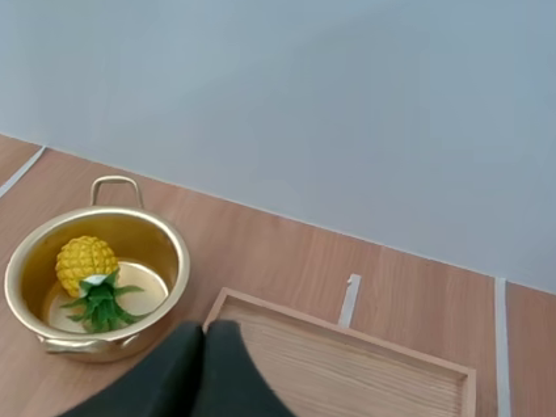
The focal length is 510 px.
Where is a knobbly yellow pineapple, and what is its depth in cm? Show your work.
Position in the image: (85, 256)
Opposite edges: (59, 279), (108, 244)
Size in pixels = sqrt((108 - 59)**2 + (279 - 244)**2) = 60 px
Real size ~ 5.7 cm
Depth = focal length * real size / size in pixels = 510 * 5.7 / 60 = 48.5 cm
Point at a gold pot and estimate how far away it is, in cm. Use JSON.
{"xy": [152, 253], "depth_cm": 54.4}
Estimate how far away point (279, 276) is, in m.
0.574
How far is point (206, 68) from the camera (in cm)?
53.6
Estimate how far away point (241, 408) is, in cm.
7.6
